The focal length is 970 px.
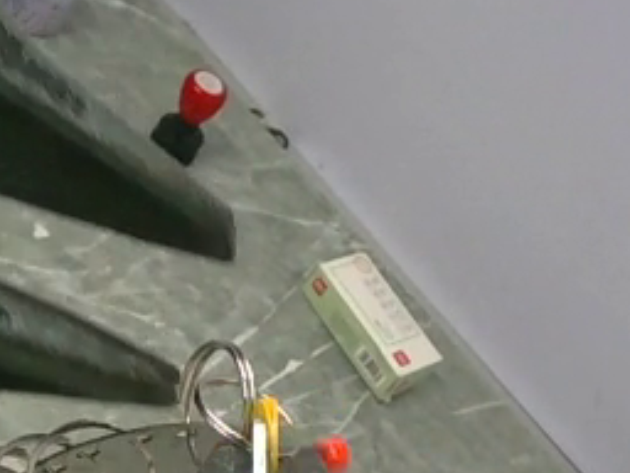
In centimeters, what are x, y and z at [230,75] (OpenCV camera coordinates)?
(-8.0, -14.9, 93.2)

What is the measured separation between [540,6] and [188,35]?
349 millimetres

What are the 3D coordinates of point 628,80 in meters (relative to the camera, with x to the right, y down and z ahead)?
(0.224, -0.110, 0.708)

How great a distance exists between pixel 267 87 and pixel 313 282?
0.766 feet

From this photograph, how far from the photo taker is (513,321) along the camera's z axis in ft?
2.72

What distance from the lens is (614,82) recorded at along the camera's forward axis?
71.5cm

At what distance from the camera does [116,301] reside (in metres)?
0.68

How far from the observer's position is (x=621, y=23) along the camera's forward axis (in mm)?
700

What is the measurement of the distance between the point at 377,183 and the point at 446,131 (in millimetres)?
89

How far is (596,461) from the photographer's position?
82.1 centimetres

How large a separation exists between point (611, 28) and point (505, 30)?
0.272ft

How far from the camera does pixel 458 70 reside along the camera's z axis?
0.79 metres

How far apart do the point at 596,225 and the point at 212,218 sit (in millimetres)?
641

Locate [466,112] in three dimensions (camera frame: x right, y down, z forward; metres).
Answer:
(0.122, -0.098, 0.797)

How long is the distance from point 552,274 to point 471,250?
76mm

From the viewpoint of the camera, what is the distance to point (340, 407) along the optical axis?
2.362ft

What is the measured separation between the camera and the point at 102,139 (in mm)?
147

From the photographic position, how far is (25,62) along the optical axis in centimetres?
14.2
